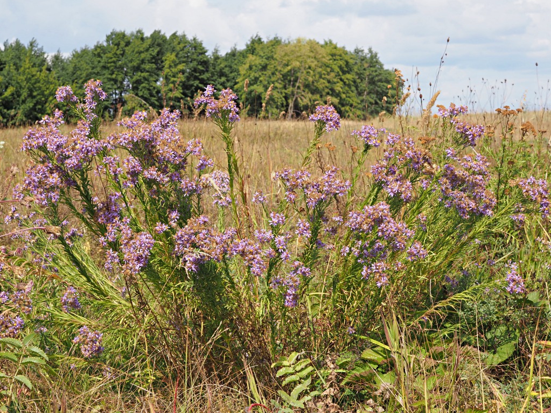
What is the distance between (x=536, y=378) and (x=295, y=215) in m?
2.58

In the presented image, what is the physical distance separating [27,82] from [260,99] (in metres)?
16.4

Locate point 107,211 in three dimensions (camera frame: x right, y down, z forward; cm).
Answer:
(-104, 3, 281)

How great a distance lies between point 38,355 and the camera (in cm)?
264

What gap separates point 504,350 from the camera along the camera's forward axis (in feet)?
10.3

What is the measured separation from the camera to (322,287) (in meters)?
3.11

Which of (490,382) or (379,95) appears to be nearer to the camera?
(490,382)

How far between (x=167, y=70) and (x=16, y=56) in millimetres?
10639

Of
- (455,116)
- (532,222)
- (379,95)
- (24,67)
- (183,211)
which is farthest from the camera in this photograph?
(379,95)

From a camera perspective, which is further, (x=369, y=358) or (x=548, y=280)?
(x=548, y=280)

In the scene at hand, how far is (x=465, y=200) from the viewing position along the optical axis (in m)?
2.89

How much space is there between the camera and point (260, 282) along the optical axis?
2.94 m

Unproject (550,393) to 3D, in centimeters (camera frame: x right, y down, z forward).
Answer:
(160, 109, 270)

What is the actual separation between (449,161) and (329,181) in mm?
1054

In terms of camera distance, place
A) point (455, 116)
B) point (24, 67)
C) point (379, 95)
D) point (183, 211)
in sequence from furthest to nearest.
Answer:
point (379, 95) → point (24, 67) → point (455, 116) → point (183, 211)

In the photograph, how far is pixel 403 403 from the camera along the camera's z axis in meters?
2.35

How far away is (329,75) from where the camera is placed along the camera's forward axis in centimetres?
4249

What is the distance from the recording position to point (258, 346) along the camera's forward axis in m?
2.75

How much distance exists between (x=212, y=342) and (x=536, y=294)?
7.80ft

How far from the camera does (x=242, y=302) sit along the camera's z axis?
2.69 metres

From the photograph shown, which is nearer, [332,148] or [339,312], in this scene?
[339,312]

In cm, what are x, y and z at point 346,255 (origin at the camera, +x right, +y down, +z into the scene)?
(43, 30, 280)

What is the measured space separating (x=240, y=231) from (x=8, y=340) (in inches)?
57.1
